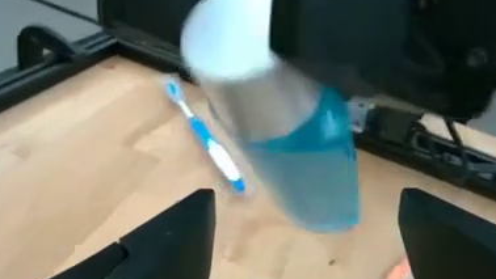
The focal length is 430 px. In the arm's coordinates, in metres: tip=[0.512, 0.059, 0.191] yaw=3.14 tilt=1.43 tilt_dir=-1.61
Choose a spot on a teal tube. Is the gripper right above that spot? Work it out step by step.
Teal tube: at (295, 138)
Spot straight below the gripper: (306, 202)
Error right in the image ≈ -0.012 m
Error up in the image ≈ -0.015 m, after correcting for the viewing angle (in raw pixels, the point is above the landing spot)
Image right, in the arm's axes = (cos(yaw), sin(yaw)) = (cos(3.14), sin(3.14)) = (-1.000, 0.002)
Image up, in the arm's axes = (-sin(yaw), cos(yaw)) = (-0.002, -1.000)
Move = error right × image right + error up × image up = -0.012 × (-1.000, 0.002) + (-0.015) × (-0.002, -1.000) = (0.012, 0.015) m
Target = tip + move = (0.512, 0.059) + (0.012, 0.015) = (0.524, 0.074) m
Length of the move = √(0.012² + 0.015²) = 0.019 m
Lined up (within 0.02 m)? 0.019 < 0.02, so yes
